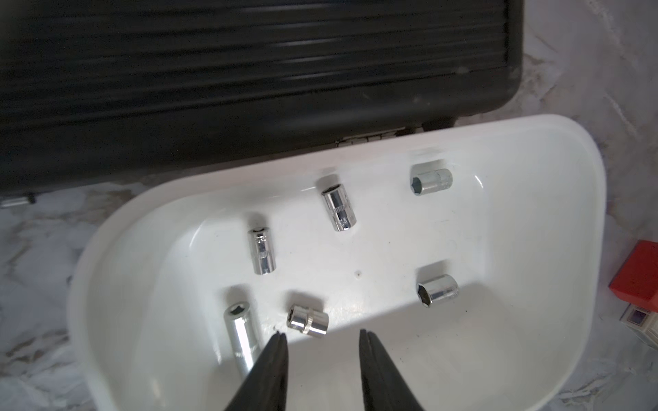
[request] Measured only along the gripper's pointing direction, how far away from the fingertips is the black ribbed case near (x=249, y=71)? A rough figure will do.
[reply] About 1 inch
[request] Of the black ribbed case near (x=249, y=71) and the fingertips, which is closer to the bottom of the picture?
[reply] The fingertips
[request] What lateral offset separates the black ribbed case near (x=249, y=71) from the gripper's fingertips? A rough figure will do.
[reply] Left 1 inch
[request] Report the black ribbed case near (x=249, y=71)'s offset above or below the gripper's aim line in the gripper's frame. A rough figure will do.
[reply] Up 4 inches
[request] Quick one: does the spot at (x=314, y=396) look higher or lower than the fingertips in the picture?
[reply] Lower
